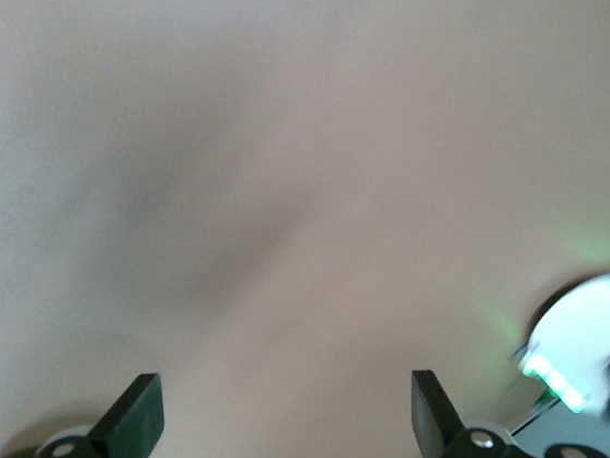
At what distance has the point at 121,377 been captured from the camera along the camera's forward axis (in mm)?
415

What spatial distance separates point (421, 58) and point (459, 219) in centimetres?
16.6

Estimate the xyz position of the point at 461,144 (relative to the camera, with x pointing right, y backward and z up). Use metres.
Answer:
(0.136, -0.362, 0.074)

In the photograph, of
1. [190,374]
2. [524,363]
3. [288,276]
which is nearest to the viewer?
[288,276]

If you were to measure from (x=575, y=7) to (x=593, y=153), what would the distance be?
0.490 ft

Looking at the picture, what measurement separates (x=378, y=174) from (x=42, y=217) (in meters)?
0.261

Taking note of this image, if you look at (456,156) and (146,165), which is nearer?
(146,165)

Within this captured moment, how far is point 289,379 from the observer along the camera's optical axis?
47.5 cm

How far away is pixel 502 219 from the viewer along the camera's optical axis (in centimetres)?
42.3

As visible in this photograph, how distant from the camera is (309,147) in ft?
1.086

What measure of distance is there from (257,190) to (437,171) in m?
0.159

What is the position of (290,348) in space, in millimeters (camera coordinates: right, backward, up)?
(-15, -449, -126)

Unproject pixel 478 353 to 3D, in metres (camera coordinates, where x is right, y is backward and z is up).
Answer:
(0.221, -0.534, -0.158)

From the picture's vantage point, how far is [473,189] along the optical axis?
0.393m

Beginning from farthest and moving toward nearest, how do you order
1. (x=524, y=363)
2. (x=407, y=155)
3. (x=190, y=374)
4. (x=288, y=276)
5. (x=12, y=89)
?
(x=524, y=363), (x=190, y=374), (x=288, y=276), (x=407, y=155), (x=12, y=89)

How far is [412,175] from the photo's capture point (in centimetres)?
36.8

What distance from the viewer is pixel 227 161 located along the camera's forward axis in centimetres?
32.2

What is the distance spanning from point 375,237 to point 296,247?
0.247ft

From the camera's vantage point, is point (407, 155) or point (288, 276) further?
point (288, 276)

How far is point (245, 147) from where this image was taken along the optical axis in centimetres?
32.0

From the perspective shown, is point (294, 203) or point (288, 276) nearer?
point (294, 203)

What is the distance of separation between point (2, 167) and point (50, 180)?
0.029 metres

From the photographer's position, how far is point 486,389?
23.14 inches
